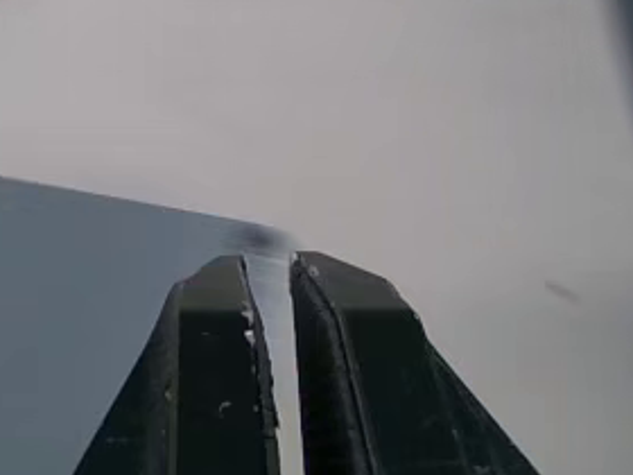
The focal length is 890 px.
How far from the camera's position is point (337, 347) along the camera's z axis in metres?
0.075

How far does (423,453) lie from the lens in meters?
0.067

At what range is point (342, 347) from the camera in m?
0.075

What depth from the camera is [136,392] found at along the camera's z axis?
7.2 centimetres

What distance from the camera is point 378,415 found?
0.069m

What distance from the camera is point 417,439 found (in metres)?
0.068

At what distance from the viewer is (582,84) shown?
0.296 m

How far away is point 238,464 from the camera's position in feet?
0.210
